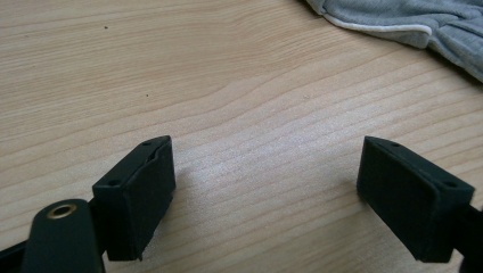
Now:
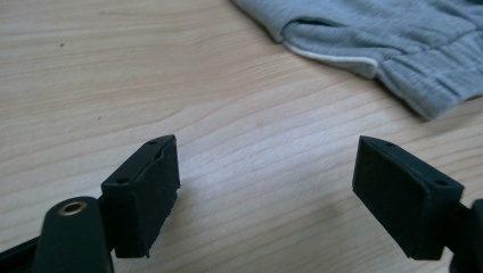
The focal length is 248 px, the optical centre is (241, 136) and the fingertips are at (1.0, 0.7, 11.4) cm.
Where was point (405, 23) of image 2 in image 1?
out of view
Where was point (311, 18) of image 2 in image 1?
out of view
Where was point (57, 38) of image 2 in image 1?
[101, 21]
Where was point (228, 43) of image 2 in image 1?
[267, 19]
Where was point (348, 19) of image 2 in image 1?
out of view
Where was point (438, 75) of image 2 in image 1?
out of view
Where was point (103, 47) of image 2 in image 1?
[144, 27]
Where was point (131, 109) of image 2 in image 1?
[177, 86]
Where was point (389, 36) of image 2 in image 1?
[442, 2]
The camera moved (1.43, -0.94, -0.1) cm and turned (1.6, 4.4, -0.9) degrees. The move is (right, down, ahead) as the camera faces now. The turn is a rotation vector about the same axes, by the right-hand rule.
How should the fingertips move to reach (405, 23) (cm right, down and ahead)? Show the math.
In image 1: out of view, so can't triangulate
Estimated depth ≈ 16.0 cm
Right of the camera ≈ 10.7 cm
Down from the camera ≈ -7.4 cm
From the fingertips = (right, down, depth) - fingertips = (10.7, -7.4, 16.0) - (1.0, 0.7, 11.4) = (9.7, -8.1, 4.6) cm
Between the fingers? no
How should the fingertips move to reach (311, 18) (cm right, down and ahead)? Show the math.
In image 1: out of view, so can't triangulate
Estimated depth ≈ 15.5 cm
Right of the camera = (x - centre x) × depth / focal length = (311 - 241) × 15.5 / 248 = 4.4 cm
Down from the camera = (y - centre y) × depth / focal length = (18 - 136) × 15.5 / 248 = -7.4 cm
From the fingertips = (right, down, depth) - fingertips = (4.4, -7.4, 15.5) - (1.0, 0.7, 11.4) = (3.4, -8.1, 4.1) cm
Between the fingers? no
